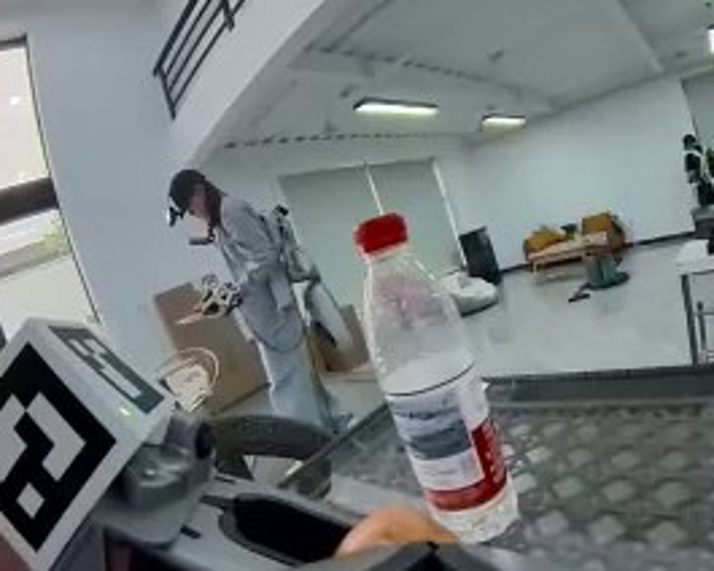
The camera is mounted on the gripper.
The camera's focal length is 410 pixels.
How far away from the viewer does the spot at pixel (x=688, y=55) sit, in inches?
Close to 156.7 in.
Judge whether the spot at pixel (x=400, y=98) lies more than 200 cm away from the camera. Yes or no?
Yes
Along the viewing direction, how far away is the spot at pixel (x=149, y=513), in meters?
It's 0.128 m away.
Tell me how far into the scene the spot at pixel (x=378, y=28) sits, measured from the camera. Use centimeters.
Somewhere near 296.1 cm.
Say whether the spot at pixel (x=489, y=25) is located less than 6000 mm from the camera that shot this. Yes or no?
Yes
